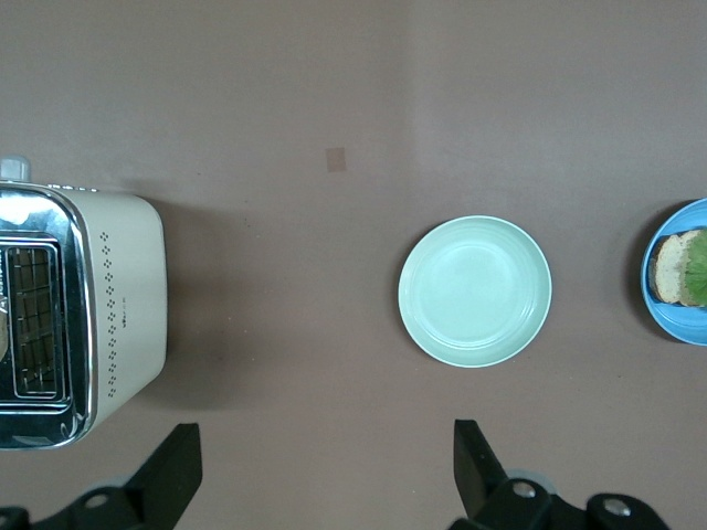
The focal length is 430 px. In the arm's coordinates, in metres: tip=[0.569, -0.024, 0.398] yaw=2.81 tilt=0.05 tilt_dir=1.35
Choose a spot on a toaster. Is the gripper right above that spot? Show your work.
Toaster: pixel (82, 248)
Where the gripper would land: (347, 275)
Gap right in the picture ≈ -0.232 m
Gap up in the picture ≈ 0.057 m
Picture right, in the arm's axes = (cos(yaw), sin(yaw)) = (cos(2.81), sin(2.81)) = (-0.946, 0.326)
Picture up, in the arm's axes = (-sin(yaw), cos(yaw)) = (-0.326, -0.946)
Move = gap right × picture right + gap up × picture up = -0.232 × (-0.946, 0.326) + 0.057 × (-0.326, -0.946) = (0.201, -0.130) m
Goal = tip + move = (0.569, -0.024) + (0.201, -0.130) = (0.770, -0.154) m
Distance to move = √(0.201² + (-0.130)²) = 0.239 m
Lined up (within 0.02 m)? 0.239 ≥ 0.02, so no
